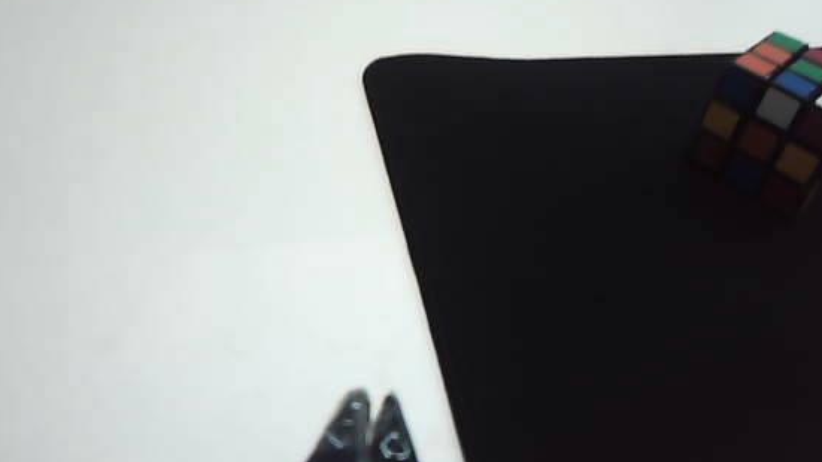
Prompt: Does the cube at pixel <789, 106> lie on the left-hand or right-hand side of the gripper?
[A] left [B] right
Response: [B]

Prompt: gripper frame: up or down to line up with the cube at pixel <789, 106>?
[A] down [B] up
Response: [A]

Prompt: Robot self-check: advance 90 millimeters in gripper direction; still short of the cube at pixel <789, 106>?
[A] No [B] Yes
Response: [B]

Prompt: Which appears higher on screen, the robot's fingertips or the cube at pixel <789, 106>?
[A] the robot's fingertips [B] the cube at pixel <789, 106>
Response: [B]

